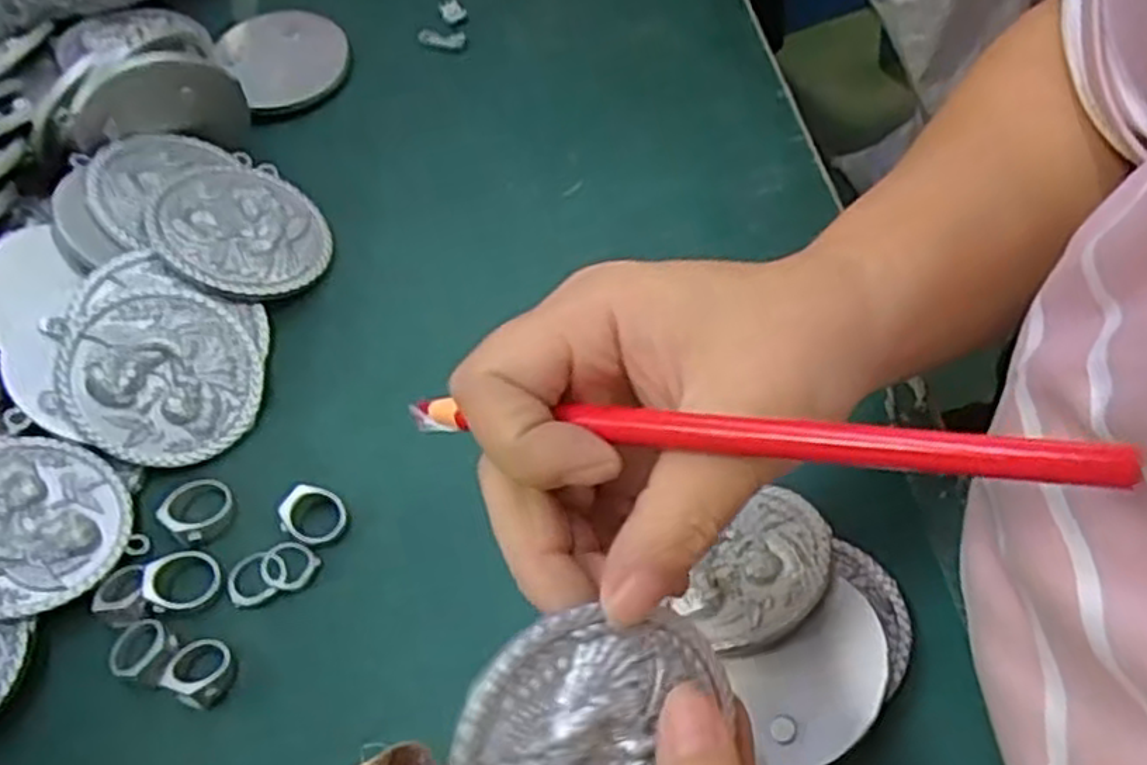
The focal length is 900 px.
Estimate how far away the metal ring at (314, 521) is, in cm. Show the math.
Opposite edges: (278, 516), (350, 516)
True span across the view ≈ 2.9 cm
Span in the image = 350 - 278 = 72 px
Depth = focal length * true span / span in the image = 900 * 2.9 / 72 = 36.2 cm
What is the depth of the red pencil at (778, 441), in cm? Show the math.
Opposite edges: (414, 410), (1142, 468)
True span across the view ≈ 16.3 cm
Span in the image = sqrt((1142 - 414)^2 + (468 - 410)^2) = 730 px
Depth = focal length * true span / span in the image = 900 * 16.3 / 730 = 20.1 cm
